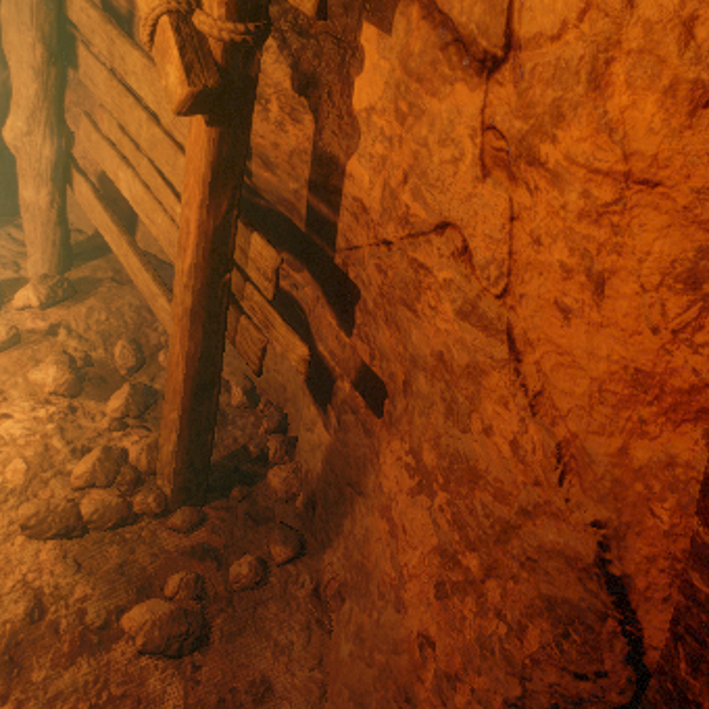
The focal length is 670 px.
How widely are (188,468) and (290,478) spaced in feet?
2.52

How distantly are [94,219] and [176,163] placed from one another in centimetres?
168

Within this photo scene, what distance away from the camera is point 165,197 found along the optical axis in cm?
386

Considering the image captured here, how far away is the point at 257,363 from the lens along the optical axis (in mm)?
3441

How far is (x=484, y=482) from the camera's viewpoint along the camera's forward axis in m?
2.74

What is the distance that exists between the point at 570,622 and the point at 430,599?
82cm

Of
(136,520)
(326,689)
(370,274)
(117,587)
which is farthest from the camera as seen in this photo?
(136,520)

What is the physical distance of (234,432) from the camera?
4.98 m

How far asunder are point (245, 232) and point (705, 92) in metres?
2.14

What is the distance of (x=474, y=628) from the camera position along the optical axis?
9.28ft

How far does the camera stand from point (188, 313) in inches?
130

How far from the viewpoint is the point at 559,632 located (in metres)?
2.41

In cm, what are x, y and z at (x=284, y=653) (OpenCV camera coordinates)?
(-37, 160, 379)

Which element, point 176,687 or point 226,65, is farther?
point 176,687

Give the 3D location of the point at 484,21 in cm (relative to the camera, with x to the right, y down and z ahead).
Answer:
(42, -108, 205)

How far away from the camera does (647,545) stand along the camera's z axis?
205 centimetres

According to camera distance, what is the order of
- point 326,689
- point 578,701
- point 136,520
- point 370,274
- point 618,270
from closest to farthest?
point 618,270, point 578,701, point 370,274, point 326,689, point 136,520

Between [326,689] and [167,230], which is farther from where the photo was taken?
[167,230]

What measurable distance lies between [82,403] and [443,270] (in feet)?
10.4

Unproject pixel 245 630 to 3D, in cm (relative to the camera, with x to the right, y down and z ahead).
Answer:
(-60, 152, 390)

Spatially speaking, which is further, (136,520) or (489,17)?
(136,520)

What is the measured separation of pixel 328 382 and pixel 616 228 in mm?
2406

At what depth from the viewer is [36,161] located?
4.98 m
